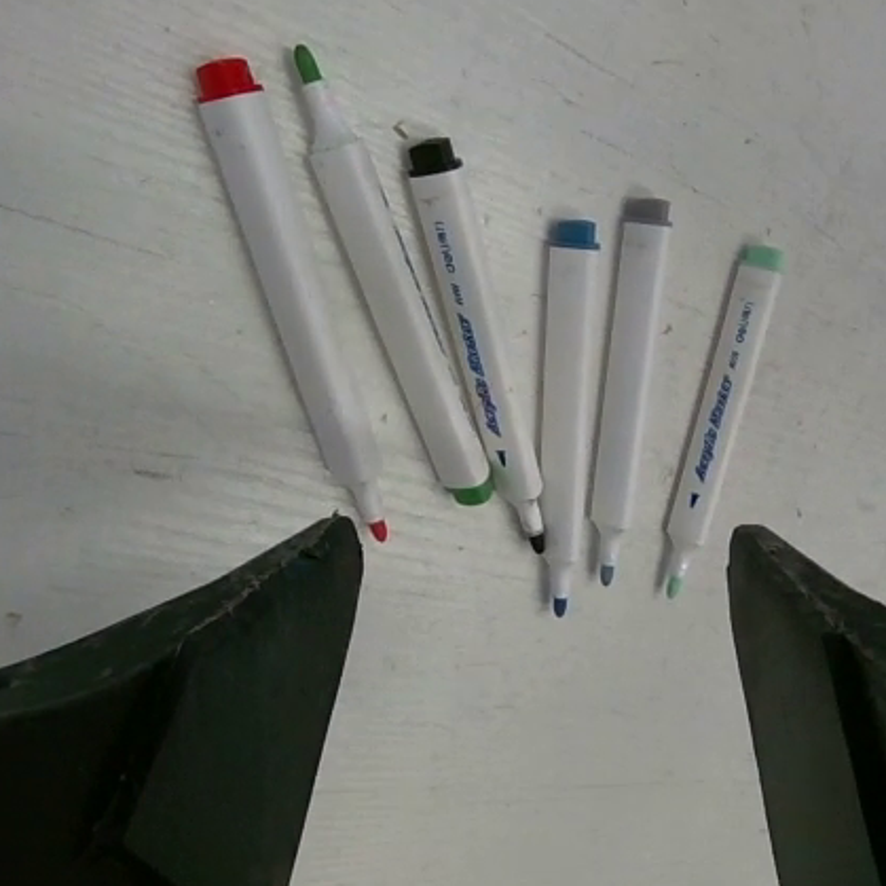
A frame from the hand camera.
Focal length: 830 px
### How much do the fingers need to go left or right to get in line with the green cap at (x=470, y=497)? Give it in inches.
left 0.8 in

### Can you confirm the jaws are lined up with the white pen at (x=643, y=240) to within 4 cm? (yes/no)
yes

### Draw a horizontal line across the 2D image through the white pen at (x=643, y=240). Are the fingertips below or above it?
below

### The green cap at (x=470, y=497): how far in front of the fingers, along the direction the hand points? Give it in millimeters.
roughly 45 mm

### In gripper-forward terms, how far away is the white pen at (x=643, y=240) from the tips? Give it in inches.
roughly 4.0 in

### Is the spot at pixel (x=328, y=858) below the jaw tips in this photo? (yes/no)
yes

